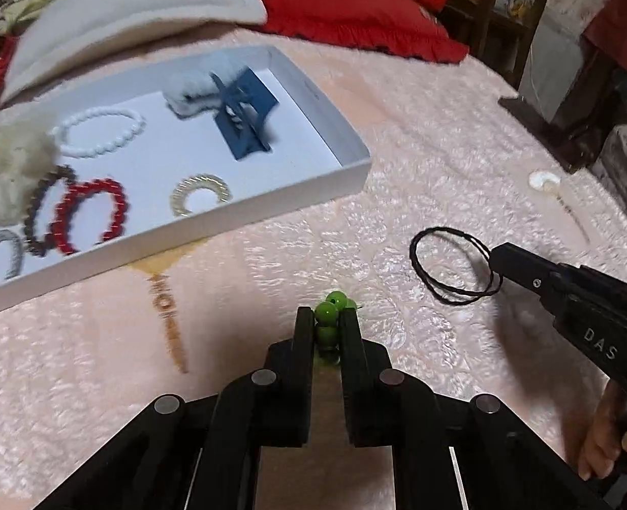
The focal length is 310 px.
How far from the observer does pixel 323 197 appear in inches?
8.23

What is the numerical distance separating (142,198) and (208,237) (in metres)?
0.063

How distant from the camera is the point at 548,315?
7.55 inches

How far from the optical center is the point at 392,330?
6.87 inches

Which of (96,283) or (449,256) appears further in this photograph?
(449,256)

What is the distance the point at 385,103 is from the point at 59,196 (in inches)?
12.66

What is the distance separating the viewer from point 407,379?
0.076 m

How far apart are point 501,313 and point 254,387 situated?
18.5 centimetres

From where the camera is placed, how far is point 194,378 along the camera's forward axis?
14.6 cm

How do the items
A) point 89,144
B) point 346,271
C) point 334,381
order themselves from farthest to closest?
point 89,144, point 346,271, point 334,381

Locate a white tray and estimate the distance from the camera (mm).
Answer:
[276,195], 183 mm

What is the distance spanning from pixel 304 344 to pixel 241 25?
1.421 ft

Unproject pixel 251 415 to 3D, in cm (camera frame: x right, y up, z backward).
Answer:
(-1.5, -3.8, -6.5)

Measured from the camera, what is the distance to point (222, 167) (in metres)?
0.219

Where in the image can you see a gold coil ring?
[200,193]

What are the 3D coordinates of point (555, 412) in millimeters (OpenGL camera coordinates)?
(169, -114, -151)

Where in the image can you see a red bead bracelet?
(91,215)

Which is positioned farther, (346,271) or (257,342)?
(346,271)

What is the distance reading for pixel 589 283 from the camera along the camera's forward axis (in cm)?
14.2

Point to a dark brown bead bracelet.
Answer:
(40,211)

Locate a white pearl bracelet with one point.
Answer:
(99, 131)

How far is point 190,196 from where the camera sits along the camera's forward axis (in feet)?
0.660

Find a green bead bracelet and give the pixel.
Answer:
[327, 318]
